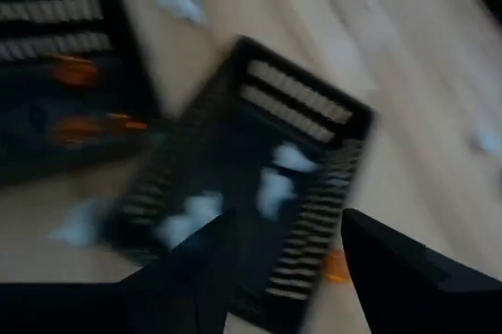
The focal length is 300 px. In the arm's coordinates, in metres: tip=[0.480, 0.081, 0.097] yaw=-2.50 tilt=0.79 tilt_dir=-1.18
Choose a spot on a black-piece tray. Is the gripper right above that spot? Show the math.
Black-piece tray: pixel (263, 106)
Spot straight below the gripper: (240, 255)
Gap right in the image ≈ 0.014 m
Gap up in the image ≈ 0.117 m
Image right, in the arm's axes = (cos(yaw), sin(yaw)) = (cos(-2.50), sin(-2.50)) = (-0.801, -0.598)
Image up, in the arm's axes = (-sin(yaw), cos(yaw)) = (0.598, -0.801)
Move = gap right * image right + gap up * image up = 0.014 * (-0.801, -0.598) + 0.117 * (0.598, -0.801) = (0.059, -0.102) m
New position = tip + move = (0.480, 0.081) + (0.059, -0.102) = (0.539, -0.021) m
Length of the move = sqrt(0.059^2 + (-0.102)^2) = 0.118 m
Lined up (within 0.02 m)? 0.118 >= 0.02, so no
